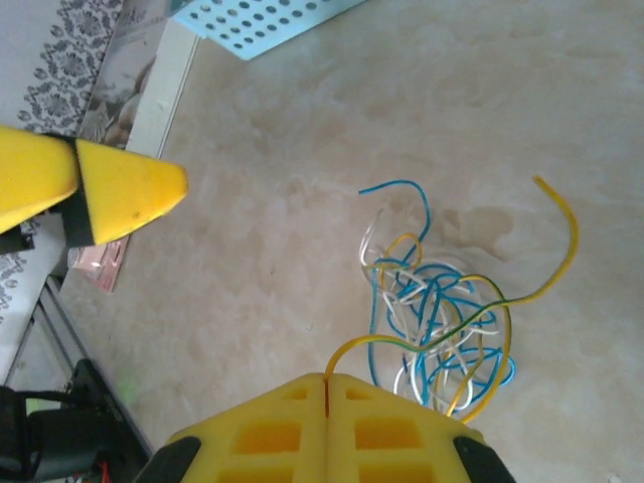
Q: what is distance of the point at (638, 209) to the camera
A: About 17.5 centimeters.
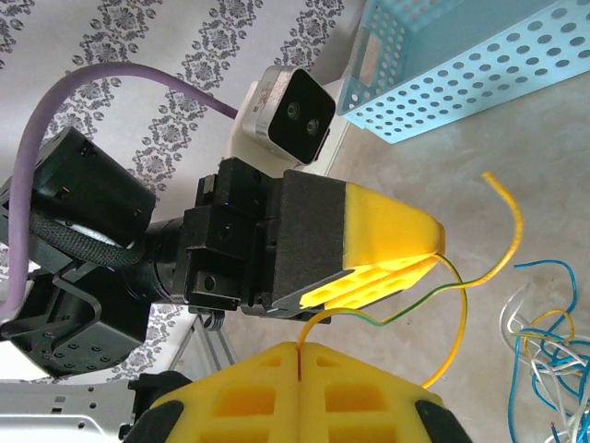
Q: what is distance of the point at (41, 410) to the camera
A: About 32.9 centimeters.
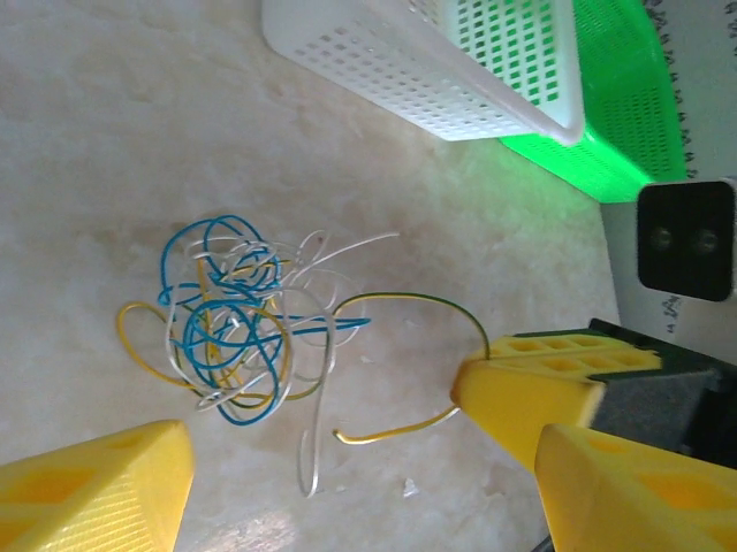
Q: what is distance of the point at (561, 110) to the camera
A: About 34.7 centimeters.
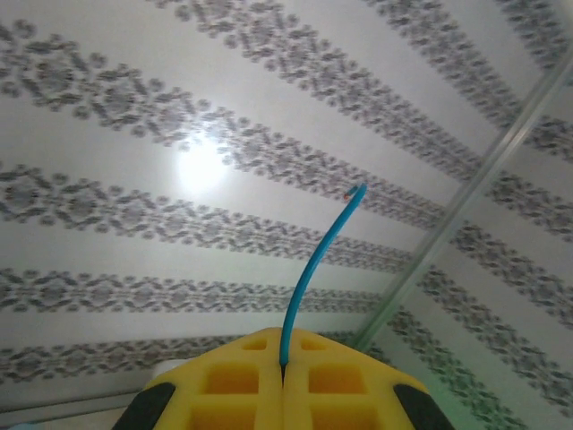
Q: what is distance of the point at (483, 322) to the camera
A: About 76.4 centimeters.
